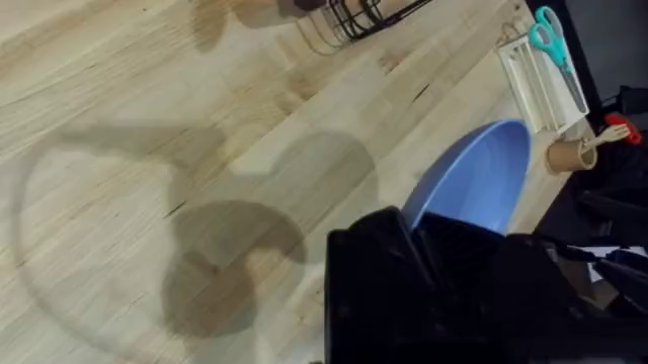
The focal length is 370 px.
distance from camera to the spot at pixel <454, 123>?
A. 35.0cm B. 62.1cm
B. 62.1cm
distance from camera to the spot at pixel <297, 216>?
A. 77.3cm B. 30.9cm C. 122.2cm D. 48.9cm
D. 48.9cm
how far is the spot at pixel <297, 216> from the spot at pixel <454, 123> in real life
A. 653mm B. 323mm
B. 323mm
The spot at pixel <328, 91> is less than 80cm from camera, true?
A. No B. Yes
B. Yes
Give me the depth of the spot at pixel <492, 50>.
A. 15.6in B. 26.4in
B. 26.4in
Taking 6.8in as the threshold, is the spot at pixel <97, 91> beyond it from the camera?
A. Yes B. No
A. Yes
